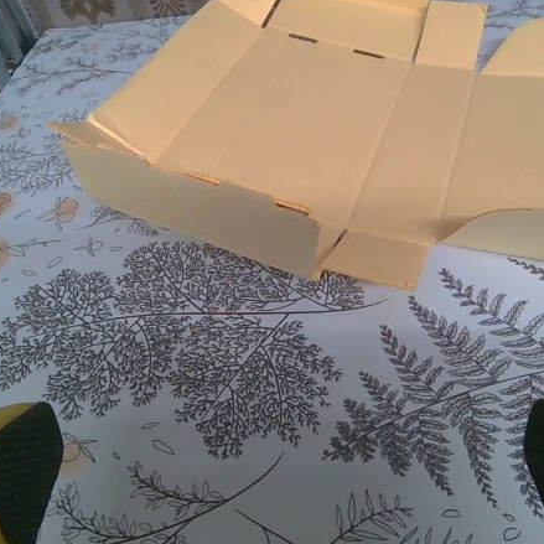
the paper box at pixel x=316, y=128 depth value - 263 mm.
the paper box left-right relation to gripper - Right.
